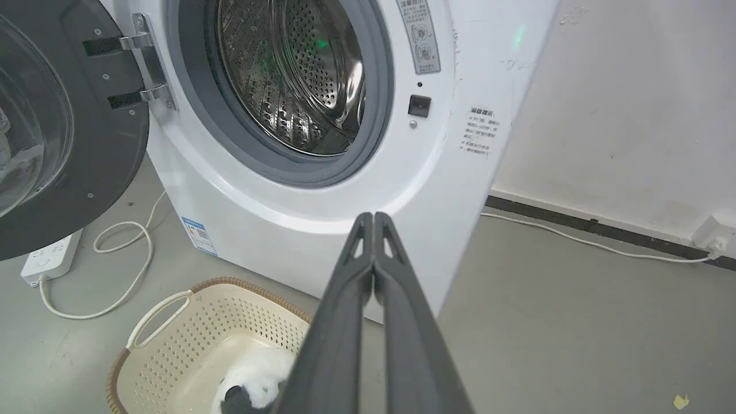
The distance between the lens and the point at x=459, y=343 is 592 mm.
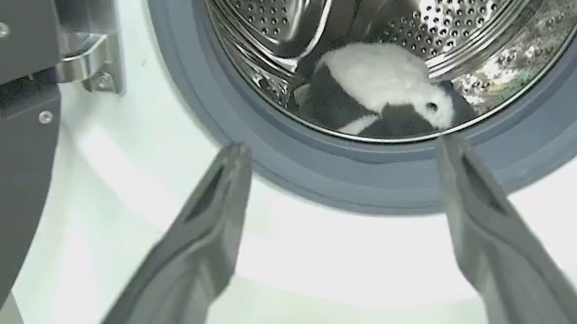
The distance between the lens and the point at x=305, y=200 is 387 mm.
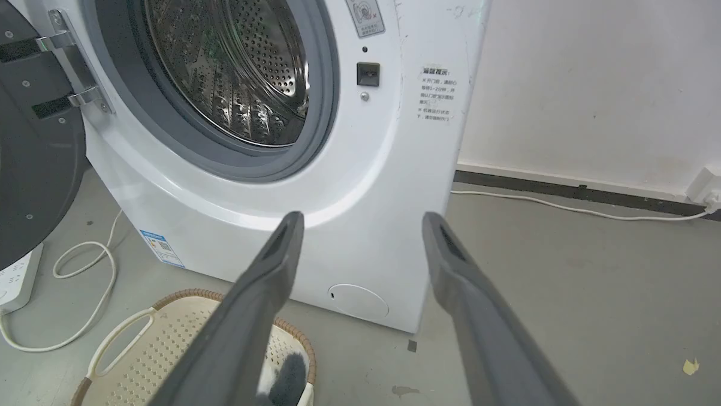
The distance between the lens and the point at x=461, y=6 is 216 mm.
